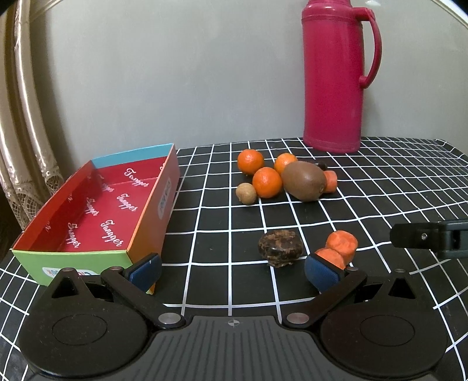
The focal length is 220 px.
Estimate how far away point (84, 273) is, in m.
0.156
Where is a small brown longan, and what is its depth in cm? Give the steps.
Position in the image: (246, 193)
Edges: (241, 183), (251, 204)
Span in the image = sqrt((251 - 241)^2 + (204 - 183)^2) = 23 px
Real span: about 3.0 cm
Distance from the camera = focal length * real span / span in the image = 220 * 3.0 / 23 = 28.7 cm
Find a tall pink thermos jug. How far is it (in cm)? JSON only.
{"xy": [336, 76], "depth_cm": 32.4}
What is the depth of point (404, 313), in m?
0.050
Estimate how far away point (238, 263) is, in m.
0.206
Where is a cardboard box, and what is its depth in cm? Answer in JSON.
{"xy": [152, 199], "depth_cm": 20.7}
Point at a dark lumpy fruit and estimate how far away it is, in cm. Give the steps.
Position in the image: (279, 248)
Edges: (260, 254), (302, 241)
Span in the image = sqrt((302 - 260)^2 + (254 - 241)^2) = 44 px
Real span: about 3.9 cm
Distance from the camera = focal length * real span / span in the image = 220 * 3.9 / 44 = 19.5 cm
